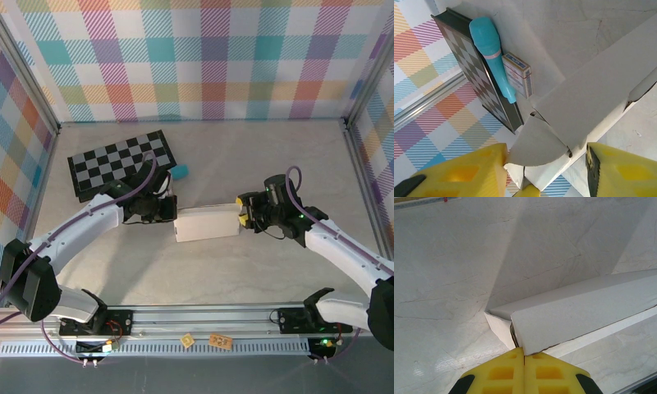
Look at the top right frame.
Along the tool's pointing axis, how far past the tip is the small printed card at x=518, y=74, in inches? About 10.3 inches
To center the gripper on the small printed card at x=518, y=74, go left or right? Left
